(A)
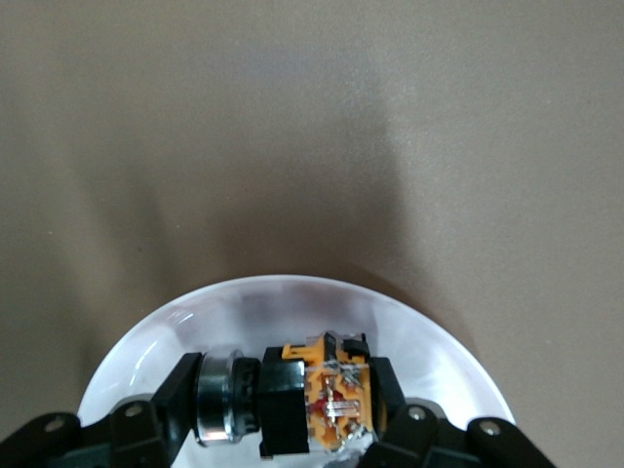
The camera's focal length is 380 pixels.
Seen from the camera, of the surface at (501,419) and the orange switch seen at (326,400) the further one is the orange switch seen at (326,400).
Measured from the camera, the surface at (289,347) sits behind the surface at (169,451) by twenty-six millimetres.
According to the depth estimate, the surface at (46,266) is one hundred sixty-four millimetres from the camera.
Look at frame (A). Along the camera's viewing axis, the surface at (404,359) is one hundred fifty-five millimetres out.
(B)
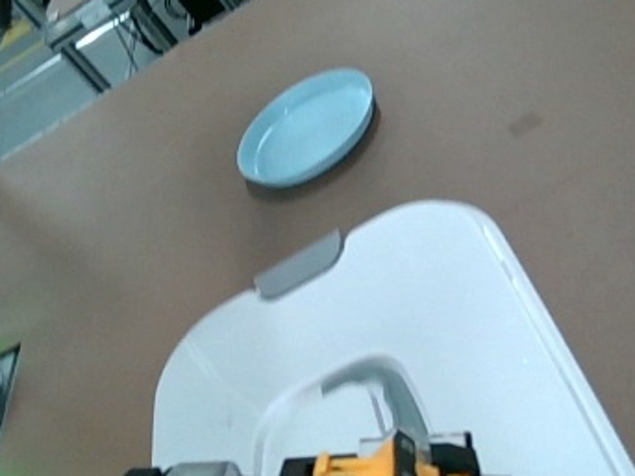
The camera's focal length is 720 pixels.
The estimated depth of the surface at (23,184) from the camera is one thousand two hundred twenty-eight millimetres.
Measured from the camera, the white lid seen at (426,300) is three hundred seventy-one millimetres away.
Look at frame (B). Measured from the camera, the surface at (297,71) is nine hundred eighty-six millimetres away.
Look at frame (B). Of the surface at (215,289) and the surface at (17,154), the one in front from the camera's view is the surface at (215,289).
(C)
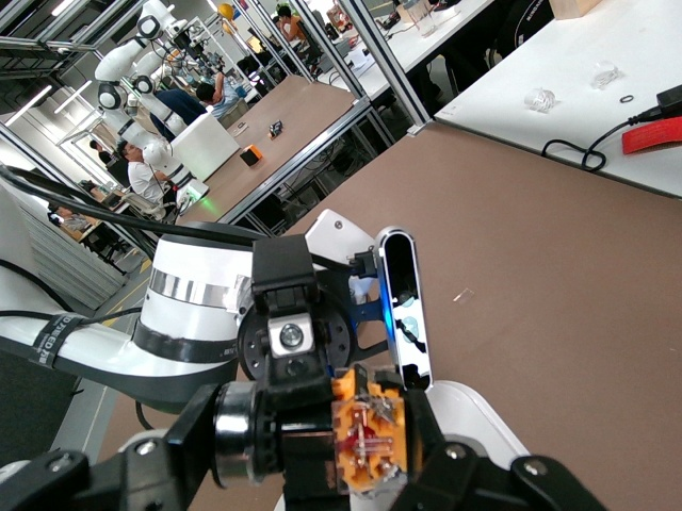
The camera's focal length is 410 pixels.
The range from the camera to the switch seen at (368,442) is one hundred thirty-one millimetres.
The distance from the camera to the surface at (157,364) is three hundred thirty-four millimetres.
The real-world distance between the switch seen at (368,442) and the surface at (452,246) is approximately six hundred thirty-three millimetres.
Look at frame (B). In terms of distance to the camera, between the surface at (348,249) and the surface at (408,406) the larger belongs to the surface at (348,249).
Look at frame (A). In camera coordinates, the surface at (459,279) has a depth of one hundred fifty-four millimetres.
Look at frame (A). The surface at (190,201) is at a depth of one hundred fifty-five millimetres.
